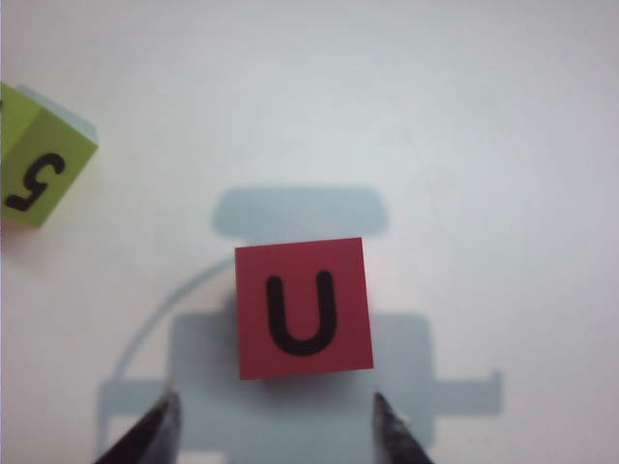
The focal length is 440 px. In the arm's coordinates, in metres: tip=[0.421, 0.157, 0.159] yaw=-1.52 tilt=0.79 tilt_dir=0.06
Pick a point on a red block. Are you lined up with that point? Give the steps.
Red block: pixel (302, 299)
Going straight down, the gripper lands at: (294, 374)
Gap right in the image ~ 0.001 m
Gap up in the image ~ 0.028 m
Image right, in the arm's axes = (cos(yaw), sin(yaw)) = (cos(-1.52), sin(-1.52)) = (0.051, -0.999)
Image up, in the arm's axes = (-sin(yaw), cos(yaw)) = (0.999, 0.051)
Move = gap right * image right + gap up * image up = 0.001 * (0.051, -0.999) + 0.028 * (0.999, 0.051) = (0.028, 0.000) m
Target = tip + move = (0.421, 0.157) + (0.028, 0.000) = (0.449, 0.157) m
Length of the move = sqrt(0.028**2 + 0.000**2) = 0.028 m
Lined up (within 0.02 m)? 0.028 >= 0.02, so no
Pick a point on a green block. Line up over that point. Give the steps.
Green block: pixel (45, 154)
Going straight down, the gripper lands at: (294, 374)
Gap right in the image ~ -0.121 m
Gap up in the image ~ 0.095 m
Image right, in the arm's axes = (cos(yaw), sin(yaw)) = (cos(-1.52), sin(-1.52)) = (0.051, -0.999)
Image up, in the arm's axes = (-sin(yaw), cos(yaw)) = (0.999, 0.051)
Move = gap right * image right + gap up * image up = -0.121 * (0.051, -0.999) + 0.095 * (0.999, 0.051) = (0.089, 0.126) m
Target = tip + move = (0.421, 0.157) + (0.089, 0.126) = (0.510, 0.283) m
Length of the move = sqrt(0.089**2 + 0.126**2) = 0.154 m
Lined up before moving (within 0.02 m)? 0.154 >= 0.02, so no
